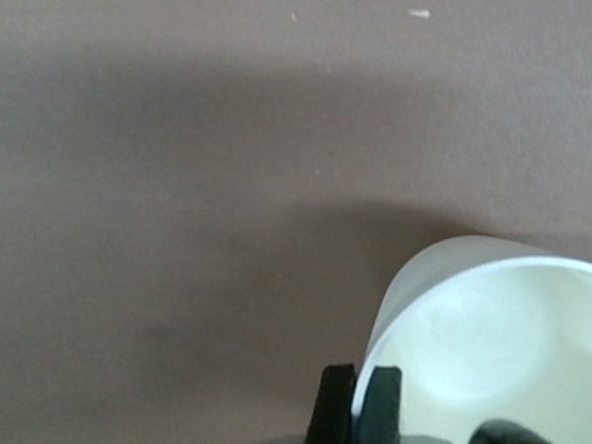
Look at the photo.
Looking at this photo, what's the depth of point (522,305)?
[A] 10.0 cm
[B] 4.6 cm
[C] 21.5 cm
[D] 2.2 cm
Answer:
[C]
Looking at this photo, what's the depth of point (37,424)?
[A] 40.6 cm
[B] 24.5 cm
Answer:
[B]
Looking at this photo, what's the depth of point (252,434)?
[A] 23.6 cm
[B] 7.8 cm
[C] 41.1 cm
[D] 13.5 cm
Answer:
[A]
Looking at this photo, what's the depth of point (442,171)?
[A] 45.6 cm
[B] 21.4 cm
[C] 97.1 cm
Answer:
[B]
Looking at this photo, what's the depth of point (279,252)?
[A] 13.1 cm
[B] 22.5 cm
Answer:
[B]
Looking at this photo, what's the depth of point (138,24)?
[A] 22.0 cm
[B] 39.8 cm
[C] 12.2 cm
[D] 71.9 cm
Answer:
[A]
